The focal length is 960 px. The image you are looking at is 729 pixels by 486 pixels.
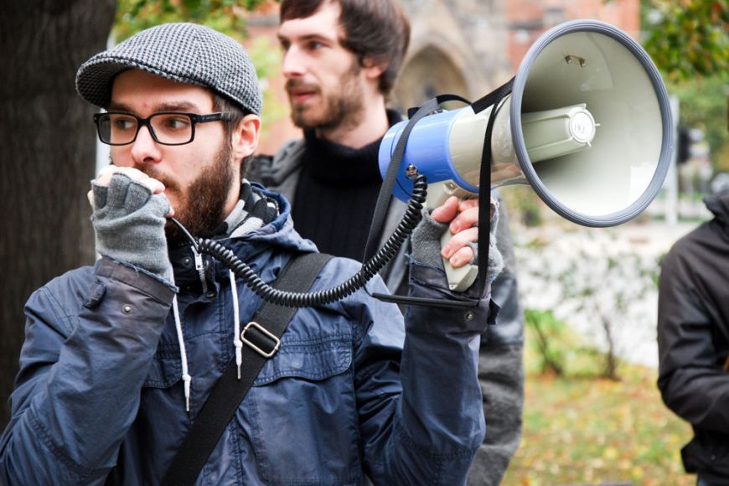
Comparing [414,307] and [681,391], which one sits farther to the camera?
[681,391]

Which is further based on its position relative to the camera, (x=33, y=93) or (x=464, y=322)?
(x=33, y=93)

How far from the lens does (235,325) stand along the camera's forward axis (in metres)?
2.31

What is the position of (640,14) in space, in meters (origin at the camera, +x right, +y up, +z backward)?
(13.50, 11.16, -46.88)

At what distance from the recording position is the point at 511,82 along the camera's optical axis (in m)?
1.84

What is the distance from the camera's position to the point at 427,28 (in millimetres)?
27250

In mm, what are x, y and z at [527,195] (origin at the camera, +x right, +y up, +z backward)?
(2594, 753, -15258)

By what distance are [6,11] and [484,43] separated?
26129 mm

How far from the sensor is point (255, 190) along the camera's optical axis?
8.75 feet

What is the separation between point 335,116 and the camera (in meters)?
3.65

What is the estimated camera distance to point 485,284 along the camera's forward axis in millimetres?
2033

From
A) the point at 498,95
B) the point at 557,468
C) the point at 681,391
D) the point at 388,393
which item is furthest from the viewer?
the point at 557,468

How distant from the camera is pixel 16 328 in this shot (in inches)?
150

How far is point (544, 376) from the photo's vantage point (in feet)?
35.4

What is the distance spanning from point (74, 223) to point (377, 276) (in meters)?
1.89

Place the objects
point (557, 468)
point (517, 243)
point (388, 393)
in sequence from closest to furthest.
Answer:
point (388, 393) < point (557, 468) < point (517, 243)

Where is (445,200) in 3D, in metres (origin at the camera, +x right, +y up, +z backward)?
(0.17, 0.09, -2.05)

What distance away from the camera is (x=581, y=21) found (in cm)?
188

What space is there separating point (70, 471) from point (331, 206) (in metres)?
1.81

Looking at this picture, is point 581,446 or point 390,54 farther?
point 581,446

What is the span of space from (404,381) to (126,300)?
0.63m

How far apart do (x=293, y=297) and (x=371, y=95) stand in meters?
1.71

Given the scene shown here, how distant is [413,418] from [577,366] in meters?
9.06
